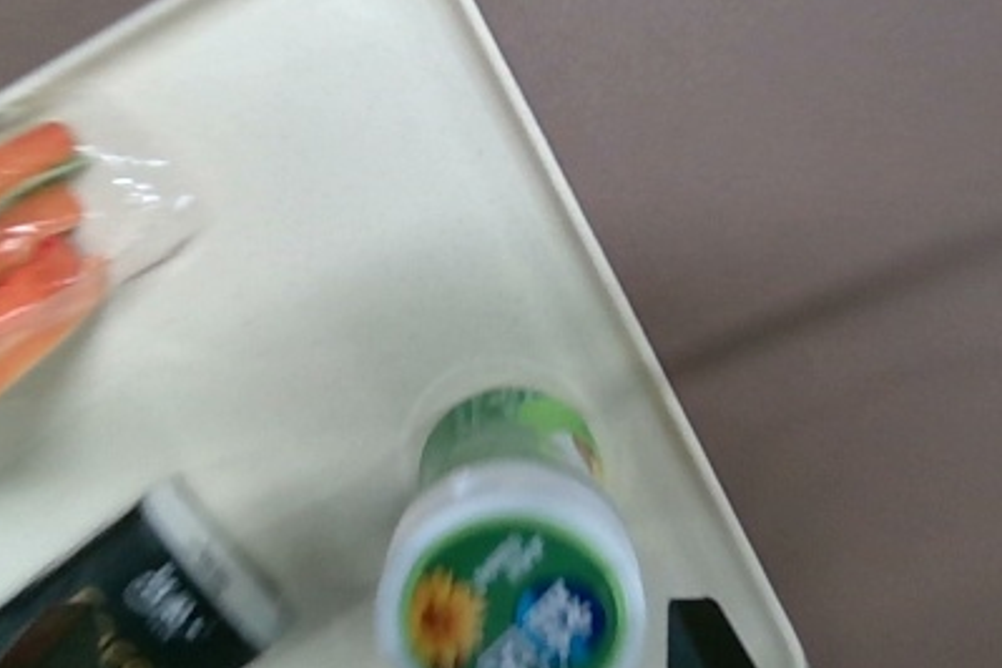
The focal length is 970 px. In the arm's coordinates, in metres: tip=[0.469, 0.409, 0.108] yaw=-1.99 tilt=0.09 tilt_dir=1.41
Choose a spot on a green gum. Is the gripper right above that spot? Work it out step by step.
Green gum: pixel (508, 586)
Spot straight below the gripper: (423, 514)
Offset right in the image ≈ 0.017 m
Offset up in the image ≈ -0.013 m
Image right, in the arm's axes = (cos(yaw), sin(yaw)) = (cos(-1.99), sin(-1.99)) = (-0.407, -0.913)
Image up, in the arm's axes = (-sin(yaw), cos(yaw)) = (0.913, -0.407)
Move = offset right × image right + offset up × image up = 0.017 × (-0.407, -0.913) + (-0.013) × (0.913, -0.407) = (-0.019, -0.010) m
Target = tip + move = (0.469, 0.409) + (-0.019, -0.010) = (0.450, 0.399) m
Distance to move = √((-0.019)² + (-0.010)²) = 0.021 m
Lined up (within 0.02 m)? 0.021 ≥ 0.02, so no
